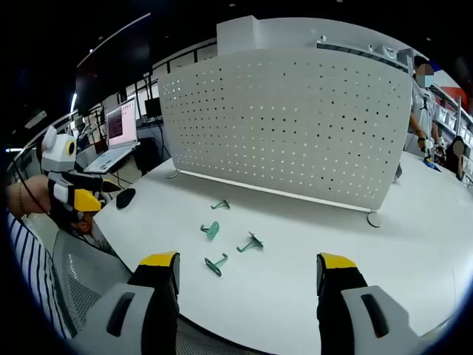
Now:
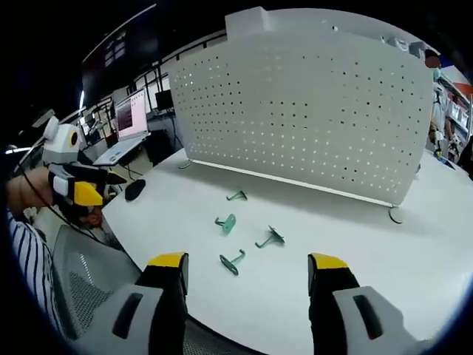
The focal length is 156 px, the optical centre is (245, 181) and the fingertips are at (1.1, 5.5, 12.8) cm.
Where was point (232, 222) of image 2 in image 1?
[216, 229]
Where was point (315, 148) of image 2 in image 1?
[293, 160]
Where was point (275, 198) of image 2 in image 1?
[256, 206]
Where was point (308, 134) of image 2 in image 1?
[286, 147]
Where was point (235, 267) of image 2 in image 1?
[218, 269]
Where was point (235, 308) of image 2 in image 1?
[219, 306]
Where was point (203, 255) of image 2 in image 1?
[189, 258]
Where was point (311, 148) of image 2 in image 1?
[289, 160]
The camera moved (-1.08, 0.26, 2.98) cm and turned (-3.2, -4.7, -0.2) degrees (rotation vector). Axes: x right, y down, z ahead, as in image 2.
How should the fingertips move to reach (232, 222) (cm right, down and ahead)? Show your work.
Match in image 1: (216, 229)
Lens distortion: small
Without the rotation = (216, 229) rotated by (3.2, 4.7, 0.2) degrees = (229, 219)
Disparity in x = 229 - 232 = -3 px, too small to triangulate
Estimated depth ~ 30.5 cm
Right of the camera ~ -2.6 cm
Down from the camera ~ 8.3 cm
Offset = (right, down, depth) - fingertips = (-2.6, 8.3, 30.5) - (1.1, 5.5, 12.8) = (-3.7, 2.8, 17.7) cm
Between the fingers? no
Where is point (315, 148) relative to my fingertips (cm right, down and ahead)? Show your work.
Match in image 1: (293, 160)
Lens distortion: small
Without the rotation = (293, 160) rotated by (3.2, 4.7, 0.2) degrees = (308, 150)
Disparity in x = 308 - 315 = -7 px, too small to triangulate
Estimated depth ~ 31.7 cm
Right of the camera ~ 15.4 cm
Down from the camera ~ -7.4 cm
Offset = (right, down, depth) - fingertips = (15.4, -7.4, 31.7) - (1.1, 5.5, 12.8) = (14.3, -12.9, 18.9) cm
Between the fingers? no
